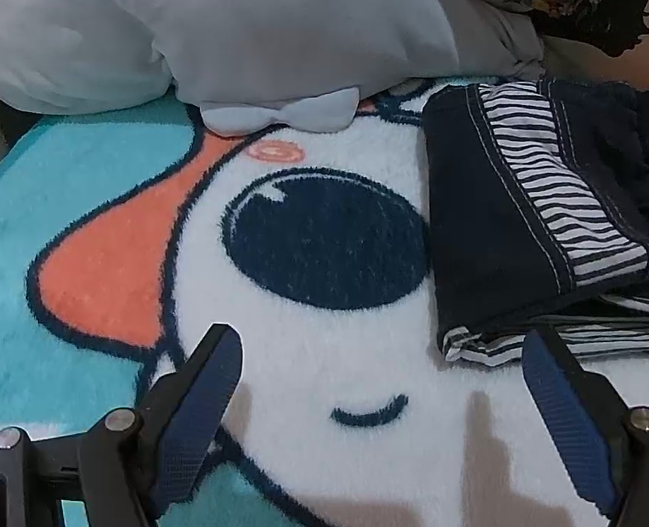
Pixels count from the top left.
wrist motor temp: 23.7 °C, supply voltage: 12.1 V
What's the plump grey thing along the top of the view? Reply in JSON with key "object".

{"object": "pillow"}

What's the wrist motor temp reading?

The wrist motor temp is 23.7 °C.

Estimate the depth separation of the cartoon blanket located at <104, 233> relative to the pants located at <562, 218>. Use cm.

6.4 cm

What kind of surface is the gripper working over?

A fuzzy printed blanket

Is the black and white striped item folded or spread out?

Folded

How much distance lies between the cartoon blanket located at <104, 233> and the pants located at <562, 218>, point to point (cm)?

22.0 cm

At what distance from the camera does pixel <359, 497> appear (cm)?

13.4 cm

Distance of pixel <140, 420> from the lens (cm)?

7.5 cm

